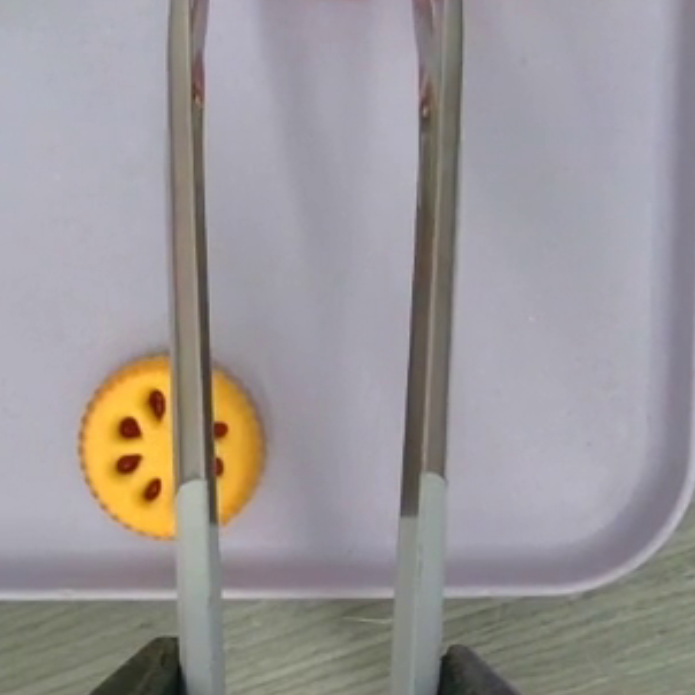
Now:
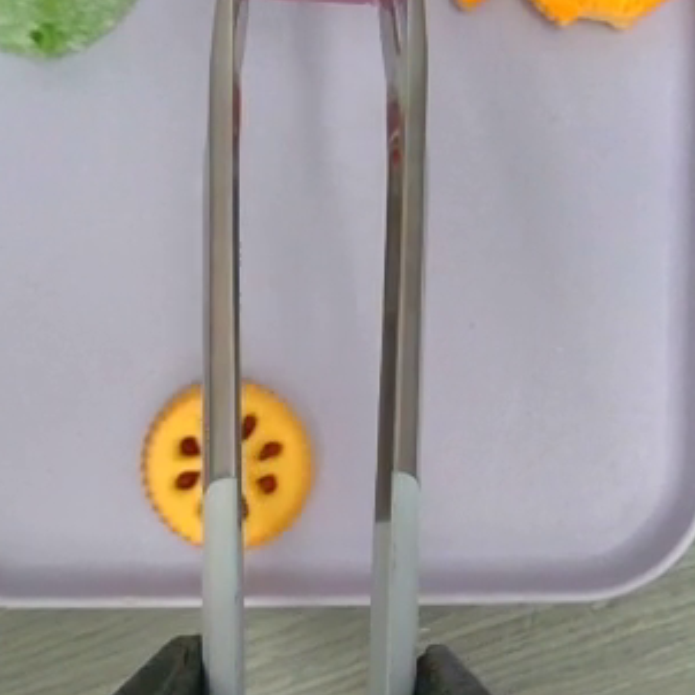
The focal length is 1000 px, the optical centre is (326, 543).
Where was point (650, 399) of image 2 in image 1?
[631, 372]
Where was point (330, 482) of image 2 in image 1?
[278, 463]
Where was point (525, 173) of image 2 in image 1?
[494, 121]
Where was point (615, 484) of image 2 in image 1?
[592, 466]
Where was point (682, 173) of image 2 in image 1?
[669, 119]
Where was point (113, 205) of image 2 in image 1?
[43, 164]
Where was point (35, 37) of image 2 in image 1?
out of view
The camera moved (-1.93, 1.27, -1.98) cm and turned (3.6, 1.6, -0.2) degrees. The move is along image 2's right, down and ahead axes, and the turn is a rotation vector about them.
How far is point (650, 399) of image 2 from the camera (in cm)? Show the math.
Same point in image 1: (631, 372)
Lens distortion: small
Without the rotation = (631, 372) rotated by (-3.6, -1.6, 0.2) degrees = (599, 438)
Disparity in x = 599 − 650 = -51 px
Pixels from centre = 599 − 326 = 273 px
Depth = (focal length × move right − pixels from centre × move ahead) ÷ disparity = (1000 × (-1.93) − 273 × (-1.98)) ÷ (-51) = (-1930 − (-540.54)) ÷ (-51) = -1389.46 ÷ (-51) = 27.2 cm
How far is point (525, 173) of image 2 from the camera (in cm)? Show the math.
Same point in image 1: (494, 121)
Lens distortion: small
Without the rotation = (494, 121) rotated by (-3.6, -1.6, 0.2) degrees = (463, 195)
Disparity in x = 463 − 525 = -62 px
Pixels from centre = 463 − 326 = 137 px
Depth = (focal length × move right − pixels from centre × move ahead) ÷ disparity = (1000 × (-1.93) − 137 × (-1.98)) ÷ (-62) = (-1930 − (-271.26)) ÷ (-62) = -1658.74 ÷ (-62) = 26.8 cm
